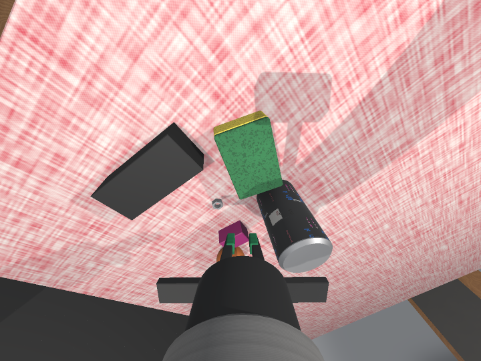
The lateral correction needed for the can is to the right.
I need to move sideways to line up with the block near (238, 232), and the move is 0.5 cm left.
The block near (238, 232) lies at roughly 30.6 cm from the camera.
